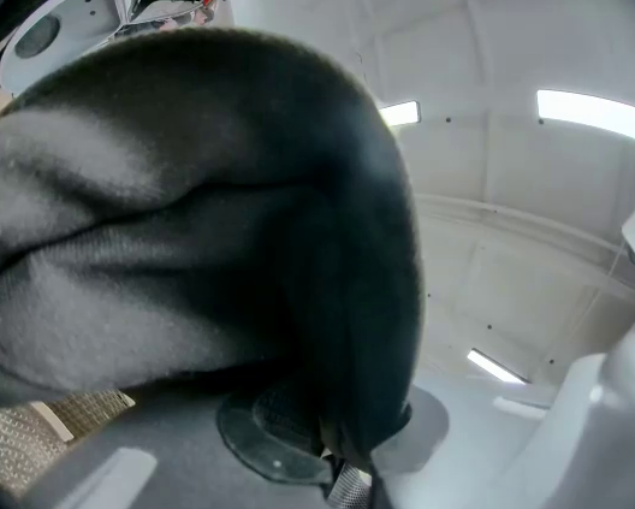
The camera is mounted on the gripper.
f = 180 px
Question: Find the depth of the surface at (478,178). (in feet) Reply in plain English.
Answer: 5.2 ft.

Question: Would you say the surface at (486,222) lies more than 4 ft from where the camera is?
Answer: yes

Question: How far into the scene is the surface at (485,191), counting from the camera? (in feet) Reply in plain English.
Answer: Roughly 5.1 ft from the viewpoint.

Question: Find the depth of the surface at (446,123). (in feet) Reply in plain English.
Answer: Roughly 5.3 ft from the viewpoint.

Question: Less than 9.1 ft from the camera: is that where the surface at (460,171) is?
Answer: yes

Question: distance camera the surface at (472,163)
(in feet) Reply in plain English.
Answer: Close to 5.2 ft.

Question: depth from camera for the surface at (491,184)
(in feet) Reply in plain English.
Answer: Around 4.8 ft.

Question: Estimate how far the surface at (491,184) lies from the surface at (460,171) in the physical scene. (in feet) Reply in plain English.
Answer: It's about 1.4 ft.

